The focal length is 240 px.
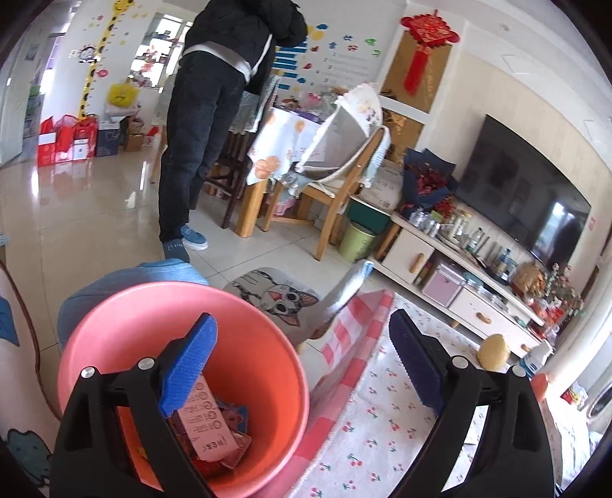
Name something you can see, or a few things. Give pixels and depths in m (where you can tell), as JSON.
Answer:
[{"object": "pink bucket", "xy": [143, 325], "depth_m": 0.205}, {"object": "pink carton", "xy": [208, 425]}]

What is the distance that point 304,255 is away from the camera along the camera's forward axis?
148.8cm

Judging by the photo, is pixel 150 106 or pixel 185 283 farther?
pixel 150 106

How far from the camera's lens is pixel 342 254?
1680 mm

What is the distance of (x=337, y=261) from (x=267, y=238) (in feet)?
1.628

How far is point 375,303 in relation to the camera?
0.505 m

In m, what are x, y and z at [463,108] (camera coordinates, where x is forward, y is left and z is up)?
(1.173, -1.176, 1.037)

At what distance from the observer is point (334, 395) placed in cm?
23.5

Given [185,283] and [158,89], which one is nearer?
[185,283]

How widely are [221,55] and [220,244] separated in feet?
3.136

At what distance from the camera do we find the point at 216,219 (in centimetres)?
146.8

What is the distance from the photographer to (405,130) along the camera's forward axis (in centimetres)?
144.3

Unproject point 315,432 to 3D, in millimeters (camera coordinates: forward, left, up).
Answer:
(185, -13, -183)

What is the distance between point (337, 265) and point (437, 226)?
2.284ft

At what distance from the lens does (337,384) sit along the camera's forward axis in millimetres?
260

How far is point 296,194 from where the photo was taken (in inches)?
53.91

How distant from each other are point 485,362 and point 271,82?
1.323m

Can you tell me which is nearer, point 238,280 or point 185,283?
point 185,283
